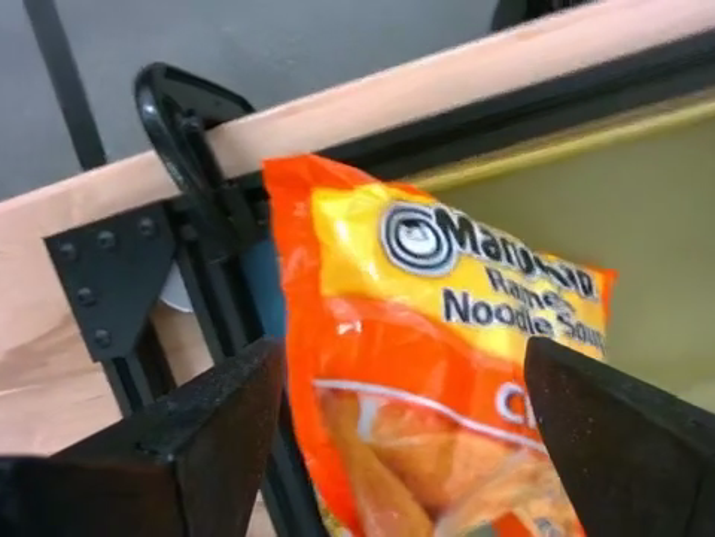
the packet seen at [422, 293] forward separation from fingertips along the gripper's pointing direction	0.012 m
